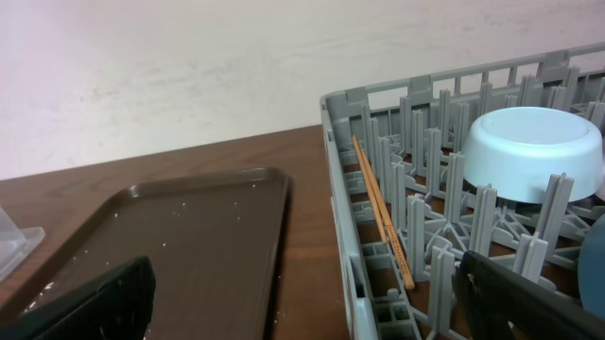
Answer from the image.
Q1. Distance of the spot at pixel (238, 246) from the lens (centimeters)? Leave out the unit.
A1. 35.7

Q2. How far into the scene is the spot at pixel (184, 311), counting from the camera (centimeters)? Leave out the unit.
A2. 29.4

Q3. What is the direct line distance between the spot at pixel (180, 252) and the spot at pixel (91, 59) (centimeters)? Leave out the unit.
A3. 43.7

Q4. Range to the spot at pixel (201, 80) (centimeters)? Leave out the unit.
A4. 57.9

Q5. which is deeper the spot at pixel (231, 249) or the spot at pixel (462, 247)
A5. spot at pixel (231, 249)

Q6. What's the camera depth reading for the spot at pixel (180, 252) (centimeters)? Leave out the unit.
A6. 36.6

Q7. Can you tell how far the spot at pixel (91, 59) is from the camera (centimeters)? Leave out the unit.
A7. 56.5

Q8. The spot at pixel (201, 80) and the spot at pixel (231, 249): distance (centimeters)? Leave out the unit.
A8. 36.0

